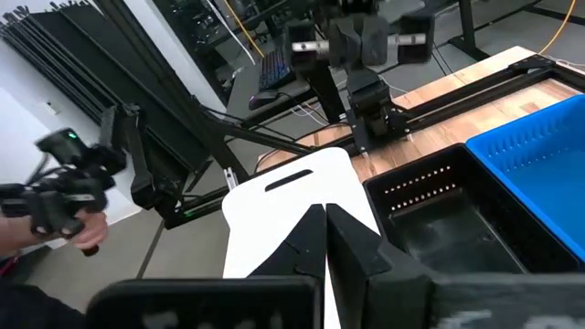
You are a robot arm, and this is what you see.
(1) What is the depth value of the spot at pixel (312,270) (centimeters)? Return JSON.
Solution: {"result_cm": 6.0}
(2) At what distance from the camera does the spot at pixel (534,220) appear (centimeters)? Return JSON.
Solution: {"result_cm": 22.1}
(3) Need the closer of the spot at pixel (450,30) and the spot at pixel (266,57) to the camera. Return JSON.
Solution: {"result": "spot at pixel (266,57)"}
